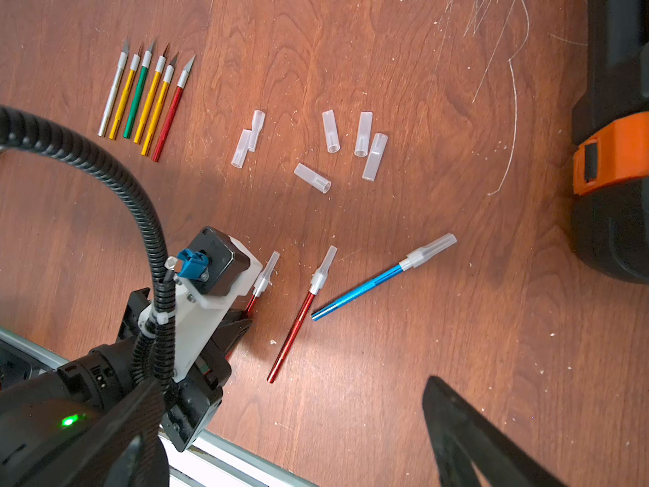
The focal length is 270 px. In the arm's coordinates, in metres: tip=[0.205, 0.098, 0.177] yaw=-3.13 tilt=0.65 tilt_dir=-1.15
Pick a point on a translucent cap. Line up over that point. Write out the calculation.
Translucent cap: pixel (321, 274)
Spot straight below the gripper: (346, 319)
Gap right in the image ≈ -0.023 m
Gap up in the image ≈ 0.039 m
Image right, in the arm's axes = (cos(yaw), sin(yaw)) = (cos(-3.13), sin(-3.13)) = (-1.000, -0.012)
Image up, in the arm's axes = (-sin(yaw), cos(yaw)) = (0.012, -1.000)
Move = gap right × image right + gap up × image up = -0.023 × (-1.000, -0.012) + 0.039 × (0.012, -1.000) = (0.023, -0.039) m
Goal = tip + move = (0.205, 0.098) + (0.023, -0.039) = (0.228, 0.059) m
Distance to move = √(0.023² + (-0.039)²) = 0.045 m
Lined up to begin with (within 0.02 m)? 0.045 ≥ 0.02, so no
